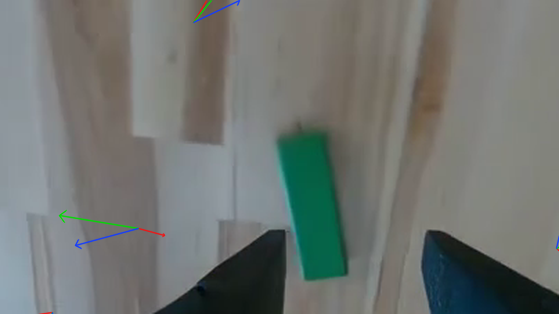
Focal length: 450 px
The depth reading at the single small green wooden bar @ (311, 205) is 9 in.
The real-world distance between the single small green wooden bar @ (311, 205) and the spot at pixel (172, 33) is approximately 4 in.
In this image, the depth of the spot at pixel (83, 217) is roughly 10 in.
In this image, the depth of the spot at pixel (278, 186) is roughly 9 in.
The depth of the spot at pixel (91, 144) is 9 in.
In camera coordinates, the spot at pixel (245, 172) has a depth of 9 in.
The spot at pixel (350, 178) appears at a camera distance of 9 in.
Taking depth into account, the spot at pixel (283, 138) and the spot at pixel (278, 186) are 1 in apart.
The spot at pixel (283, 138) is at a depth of 9 in.
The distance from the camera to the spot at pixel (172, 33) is 8 in.
